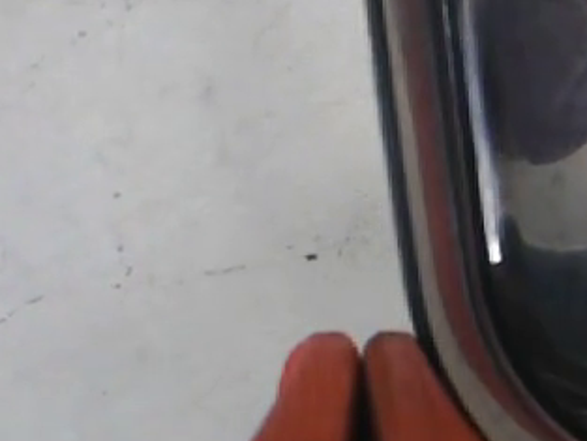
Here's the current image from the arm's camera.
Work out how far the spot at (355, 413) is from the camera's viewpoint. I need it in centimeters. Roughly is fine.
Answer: 10 centimeters
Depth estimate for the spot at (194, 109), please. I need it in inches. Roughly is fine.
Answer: 8 inches
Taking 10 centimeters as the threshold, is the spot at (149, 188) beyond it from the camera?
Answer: yes
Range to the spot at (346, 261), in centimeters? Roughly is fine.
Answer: 20 centimeters
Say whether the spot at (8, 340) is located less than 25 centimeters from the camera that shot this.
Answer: yes
